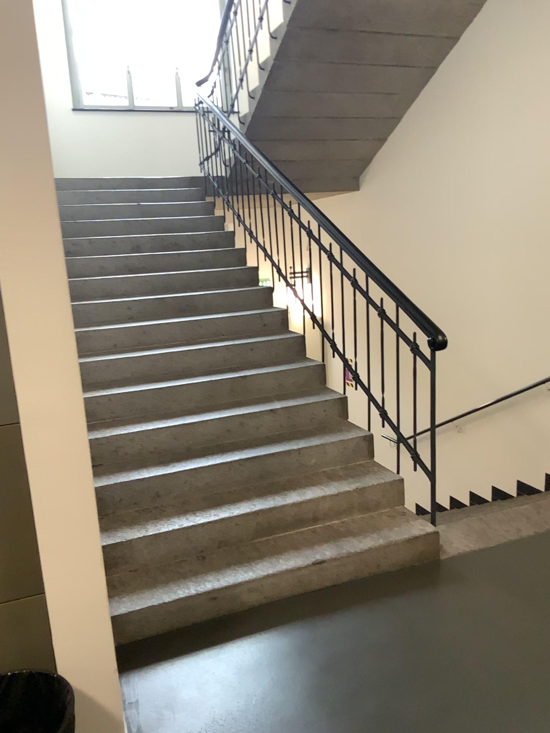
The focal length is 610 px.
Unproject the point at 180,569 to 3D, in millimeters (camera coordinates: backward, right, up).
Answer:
(-2652, -407, -921)

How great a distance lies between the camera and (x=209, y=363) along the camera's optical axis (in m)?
3.88

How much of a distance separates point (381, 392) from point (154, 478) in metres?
1.32

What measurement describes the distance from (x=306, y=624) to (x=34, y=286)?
5.63 feet

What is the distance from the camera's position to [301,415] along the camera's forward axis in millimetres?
3576

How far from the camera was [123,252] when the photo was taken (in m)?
4.88

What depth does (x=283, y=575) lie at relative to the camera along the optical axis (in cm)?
263

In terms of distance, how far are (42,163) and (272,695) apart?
5.99ft

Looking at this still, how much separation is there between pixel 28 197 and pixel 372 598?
208cm

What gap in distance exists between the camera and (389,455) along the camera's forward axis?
3424mm

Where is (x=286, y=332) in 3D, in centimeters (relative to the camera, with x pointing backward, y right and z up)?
(-433, 9, 19)

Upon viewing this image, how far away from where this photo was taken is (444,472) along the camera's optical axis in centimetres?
359

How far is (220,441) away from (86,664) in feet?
5.45

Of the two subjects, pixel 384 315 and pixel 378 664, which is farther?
pixel 384 315

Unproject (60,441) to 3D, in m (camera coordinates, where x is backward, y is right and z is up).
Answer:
(-1.63, -0.57, -0.22)

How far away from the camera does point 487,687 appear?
6.80 feet

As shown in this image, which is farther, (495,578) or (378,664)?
(495,578)

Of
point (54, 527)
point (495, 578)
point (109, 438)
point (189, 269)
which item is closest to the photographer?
point (54, 527)

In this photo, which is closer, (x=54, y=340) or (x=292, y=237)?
(x=54, y=340)

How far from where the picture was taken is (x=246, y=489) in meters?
3.07

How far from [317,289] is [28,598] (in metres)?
2.77

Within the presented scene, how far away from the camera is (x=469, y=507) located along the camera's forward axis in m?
3.34

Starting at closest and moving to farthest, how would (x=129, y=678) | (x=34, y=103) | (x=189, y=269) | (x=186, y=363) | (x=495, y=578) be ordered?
1. (x=34, y=103)
2. (x=129, y=678)
3. (x=495, y=578)
4. (x=186, y=363)
5. (x=189, y=269)
